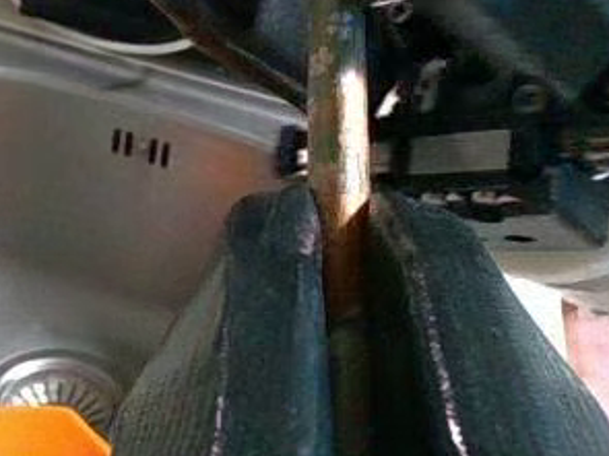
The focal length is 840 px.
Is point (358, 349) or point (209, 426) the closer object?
point (209, 426)

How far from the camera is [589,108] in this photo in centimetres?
14.5

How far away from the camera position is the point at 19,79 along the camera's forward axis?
0.55m

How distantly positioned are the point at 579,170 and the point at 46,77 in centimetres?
47.6

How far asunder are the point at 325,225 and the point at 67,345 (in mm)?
529

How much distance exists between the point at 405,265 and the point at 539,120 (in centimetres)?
7.6

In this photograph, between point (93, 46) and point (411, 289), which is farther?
point (93, 46)

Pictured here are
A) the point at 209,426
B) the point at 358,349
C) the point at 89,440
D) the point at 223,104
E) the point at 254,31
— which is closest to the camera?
the point at 209,426

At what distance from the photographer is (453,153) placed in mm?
153

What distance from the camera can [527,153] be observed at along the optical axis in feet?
0.47

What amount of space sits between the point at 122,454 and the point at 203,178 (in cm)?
50.8

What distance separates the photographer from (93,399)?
56.5 cm

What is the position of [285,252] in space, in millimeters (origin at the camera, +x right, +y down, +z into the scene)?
(-2, 2, 80)

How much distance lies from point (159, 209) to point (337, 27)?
1.596 feet

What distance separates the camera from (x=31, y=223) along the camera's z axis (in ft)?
1.95

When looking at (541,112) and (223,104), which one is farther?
(223,104)

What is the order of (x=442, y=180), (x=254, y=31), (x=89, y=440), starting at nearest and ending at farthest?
(x=254, y=31) → (x=442, y=180) → (x=89, y=440)

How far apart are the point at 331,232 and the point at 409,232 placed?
1.4cm

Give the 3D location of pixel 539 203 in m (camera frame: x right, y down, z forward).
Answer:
(0.040, -0.004, 0.147)

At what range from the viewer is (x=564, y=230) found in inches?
6.29

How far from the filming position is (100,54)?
1.952 ft

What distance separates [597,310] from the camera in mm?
231

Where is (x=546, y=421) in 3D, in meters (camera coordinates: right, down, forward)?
(0.018, 0.014, 0.065)
